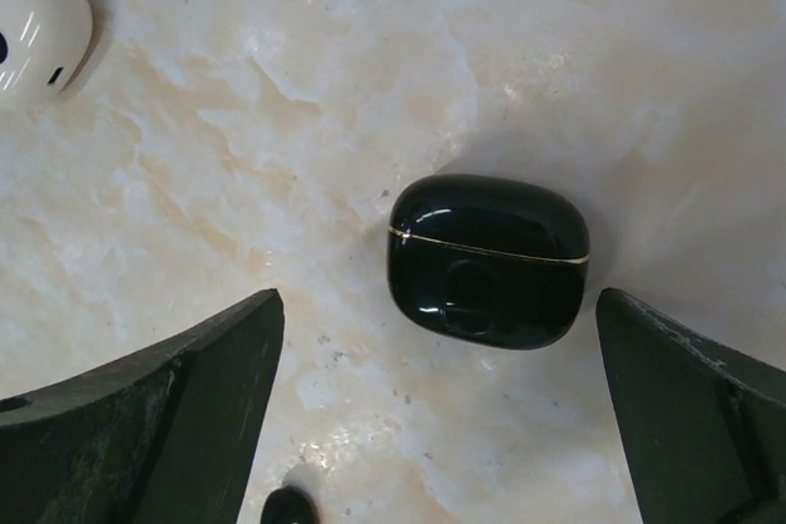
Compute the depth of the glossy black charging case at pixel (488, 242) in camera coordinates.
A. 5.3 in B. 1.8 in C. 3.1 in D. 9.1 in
A
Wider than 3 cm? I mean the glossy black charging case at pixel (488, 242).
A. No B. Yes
B
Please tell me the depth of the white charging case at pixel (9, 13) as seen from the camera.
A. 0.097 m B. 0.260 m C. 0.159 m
C
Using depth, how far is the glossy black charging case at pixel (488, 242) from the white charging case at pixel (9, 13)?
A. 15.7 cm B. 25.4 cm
A
